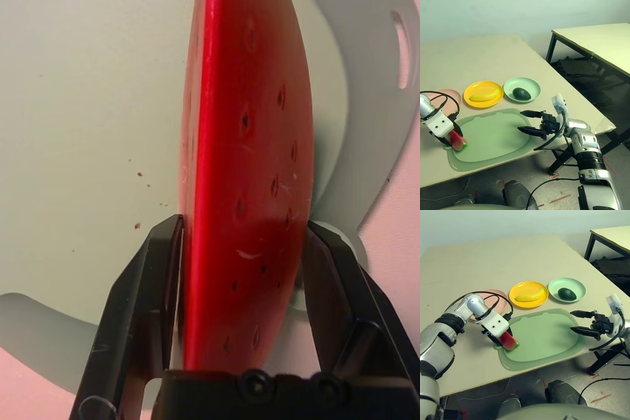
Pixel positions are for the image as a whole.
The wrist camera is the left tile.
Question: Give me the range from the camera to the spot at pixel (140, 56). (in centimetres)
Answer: 14.0

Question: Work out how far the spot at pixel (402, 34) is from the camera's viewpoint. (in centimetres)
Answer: 12.3

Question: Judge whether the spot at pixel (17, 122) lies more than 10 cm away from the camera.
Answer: Yes

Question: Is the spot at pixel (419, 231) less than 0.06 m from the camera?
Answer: No

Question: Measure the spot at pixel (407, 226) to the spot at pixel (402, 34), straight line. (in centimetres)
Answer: 6.9

